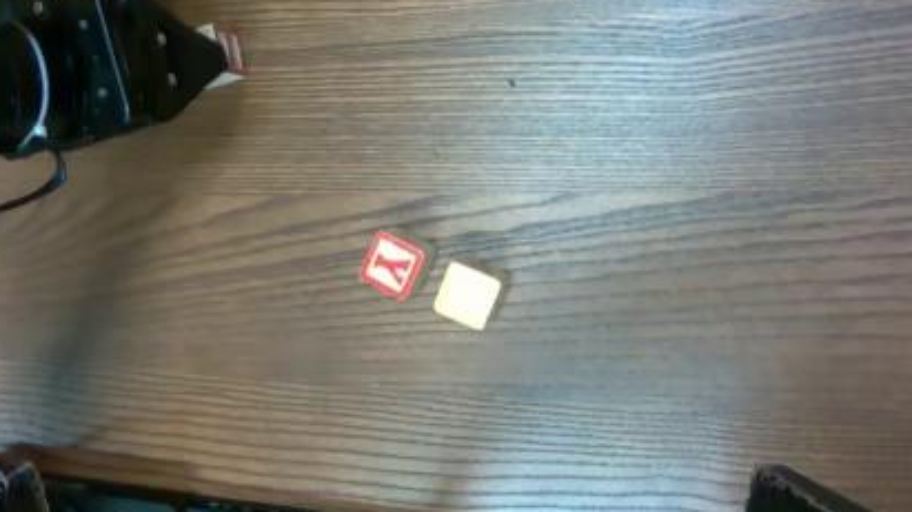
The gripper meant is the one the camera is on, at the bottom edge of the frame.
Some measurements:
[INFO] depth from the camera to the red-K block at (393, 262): 16 inches
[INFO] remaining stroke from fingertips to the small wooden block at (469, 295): 11 inches
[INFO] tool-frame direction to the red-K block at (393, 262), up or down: down
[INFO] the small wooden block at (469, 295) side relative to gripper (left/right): right
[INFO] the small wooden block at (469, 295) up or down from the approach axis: down
